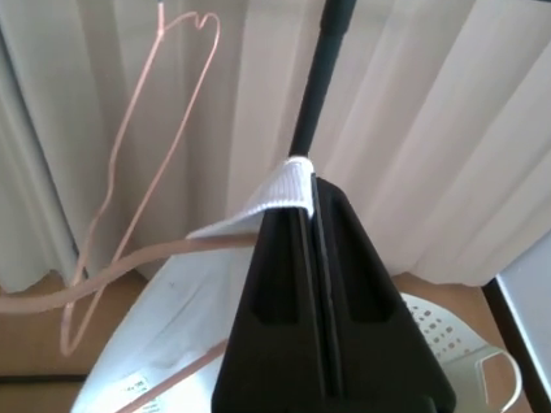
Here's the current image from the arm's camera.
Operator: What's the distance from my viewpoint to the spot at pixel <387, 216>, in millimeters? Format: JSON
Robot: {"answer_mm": 1248}
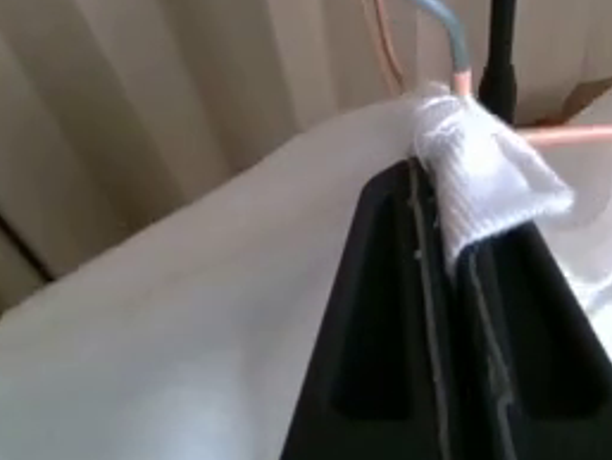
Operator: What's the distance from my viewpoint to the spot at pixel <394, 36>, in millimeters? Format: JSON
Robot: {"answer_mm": 1096}
